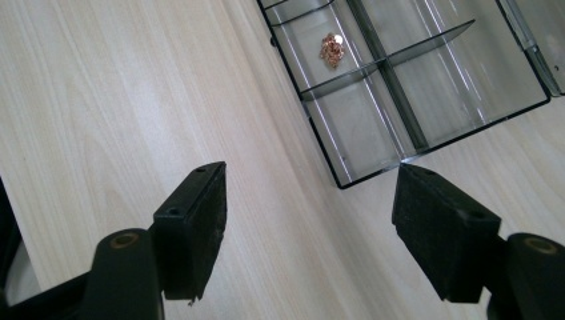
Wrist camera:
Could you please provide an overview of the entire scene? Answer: The scene is viewed from above a pale wood-grain surface, with two dark gripper fingers entering from the lower left and lower right. Toward the upper right is a transparent, grey-tinted container divided into compartments. One of the compartments holds a small, shiny, copper-coloured item, while the other compartments in view appear empty.
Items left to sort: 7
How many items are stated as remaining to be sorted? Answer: 7 items
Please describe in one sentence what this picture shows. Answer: The picture shows two black gripper fingers above a light wood-grain surface, with a clear divided container holding a small copper-coloured item near the top right.
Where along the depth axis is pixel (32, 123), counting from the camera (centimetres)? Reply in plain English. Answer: Roughly 20.8 centimetres.
